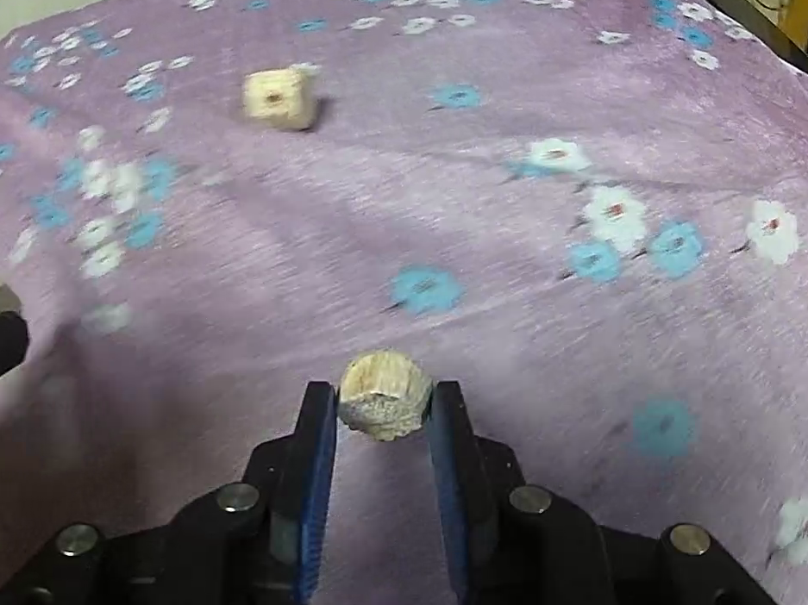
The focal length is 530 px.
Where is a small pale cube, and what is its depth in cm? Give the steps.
Location: (281, 100)
Edges: (243, 99), (316, 99)
Apparent span = 316 - 243 = 73 px
Real span ≈ 3.5 cm
Depth = focal length · real span / apparent span = 530 · 3.5 / 73 = 25.4 cm
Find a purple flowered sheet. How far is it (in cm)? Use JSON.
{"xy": [684, 278], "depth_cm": 16.4}
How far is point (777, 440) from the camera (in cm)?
12.1
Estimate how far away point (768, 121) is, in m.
0.207
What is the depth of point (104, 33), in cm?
43.0
